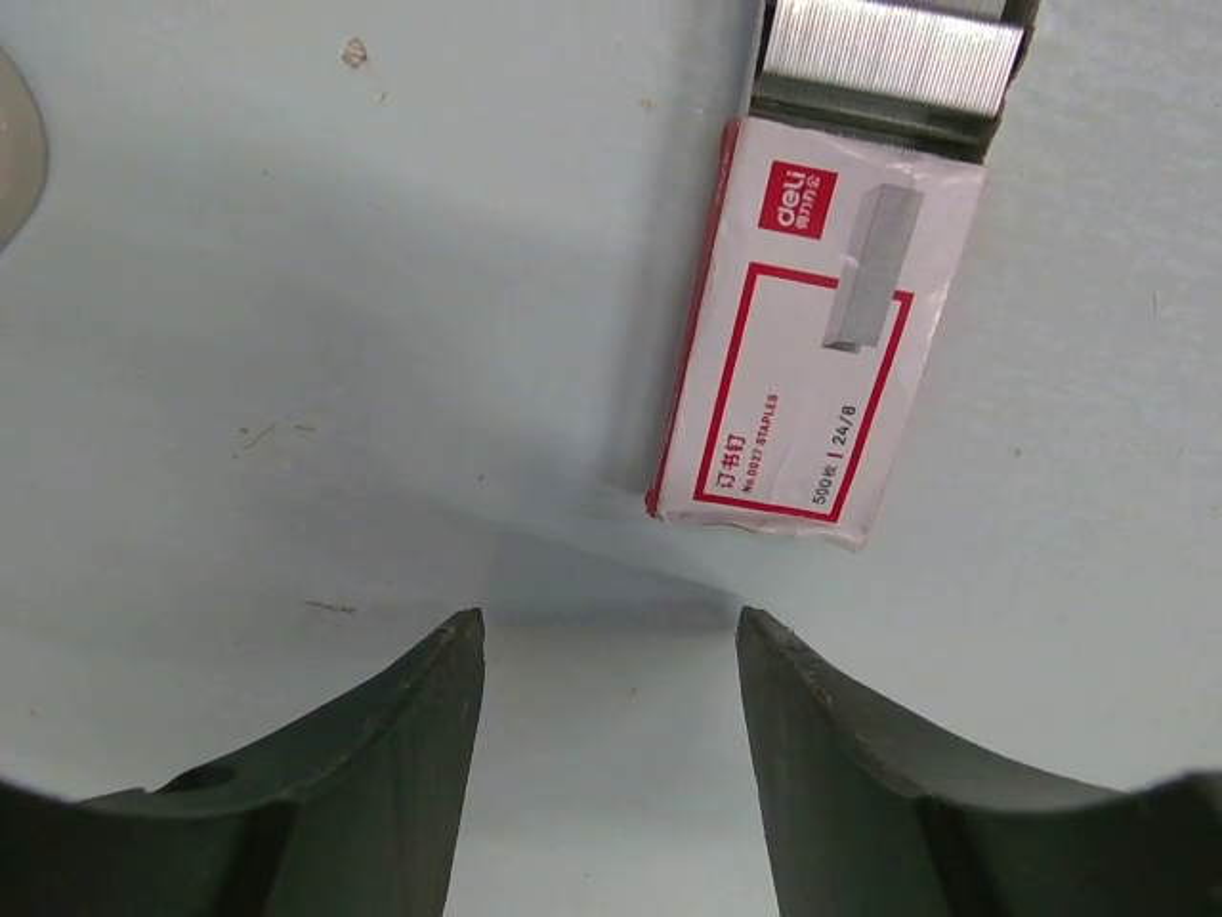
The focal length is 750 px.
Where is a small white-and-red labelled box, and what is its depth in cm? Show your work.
Location: (837, 234)
Edge pixels: (774, 531), (858, 141)
Apparent size = √((858 − 774)² + (531 − 141)²) = 399 px
Actual size ≈ 6.4 cm
Distance = focal length × actual size ÷ apparent size = 750 × 6.4 ÷ 399 = 12.0 cm
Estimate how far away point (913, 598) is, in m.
0.15
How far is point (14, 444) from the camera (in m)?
0.14
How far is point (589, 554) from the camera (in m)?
0.15
